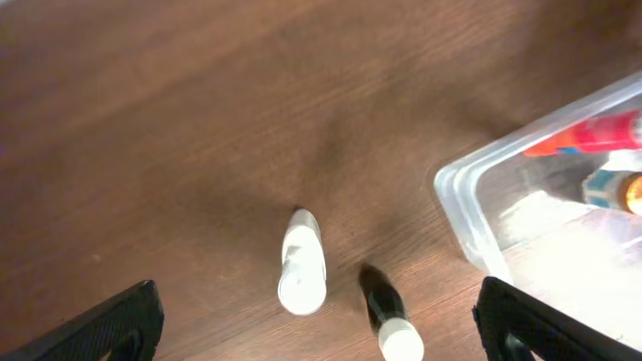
**Question:** Determine the left-right offset of the white bottle seen at (302, 284) from the fingertips. [meters] Positive means right.
**Answer:** -0.011

**Question:** Would the white bottle seen at (302, 284) remain out ahead of the end effector after it moves 0.2 metres forward?
**Answer:** No

